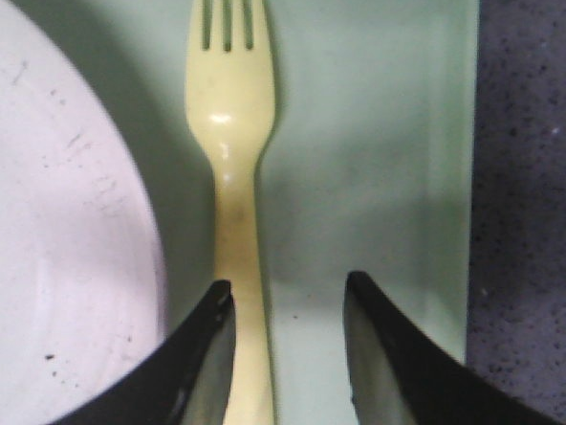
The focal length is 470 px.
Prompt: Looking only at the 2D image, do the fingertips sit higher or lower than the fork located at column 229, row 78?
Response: lower

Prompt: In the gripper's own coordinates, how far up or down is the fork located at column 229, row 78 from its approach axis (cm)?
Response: 5.2 up

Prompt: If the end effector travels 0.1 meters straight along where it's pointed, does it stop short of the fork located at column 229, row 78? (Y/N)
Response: N

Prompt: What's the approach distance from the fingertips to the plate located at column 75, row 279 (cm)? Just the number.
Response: 2.8

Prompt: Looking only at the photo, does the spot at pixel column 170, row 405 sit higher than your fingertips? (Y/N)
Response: N

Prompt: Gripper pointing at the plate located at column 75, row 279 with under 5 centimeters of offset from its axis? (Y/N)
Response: N

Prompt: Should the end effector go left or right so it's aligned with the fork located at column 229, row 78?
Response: left

